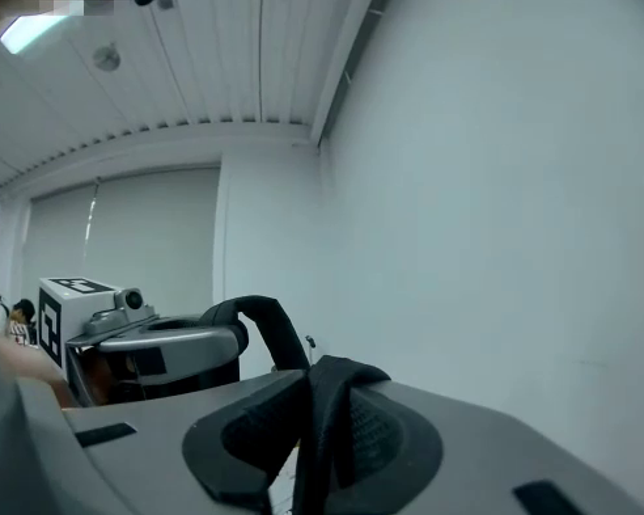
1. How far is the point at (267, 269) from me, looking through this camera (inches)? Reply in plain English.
From the lens, the point at (267, 269) is about 72.7 inches away.
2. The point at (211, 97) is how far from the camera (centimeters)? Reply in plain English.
The distance from the camera to the point at (211, 97) is 154.5 centimeters.
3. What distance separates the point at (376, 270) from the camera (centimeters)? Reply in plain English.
The z-distance from the camera to the point at (376, 270) is 109.1 centimeters.
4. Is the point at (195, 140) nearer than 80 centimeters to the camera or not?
Nope
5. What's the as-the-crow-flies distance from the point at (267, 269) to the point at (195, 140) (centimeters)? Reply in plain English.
The point at (195, 140) lies at a distance from the point at (267, 269) of about 167.1 centimeters.
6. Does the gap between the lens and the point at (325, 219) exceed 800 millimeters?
Yep
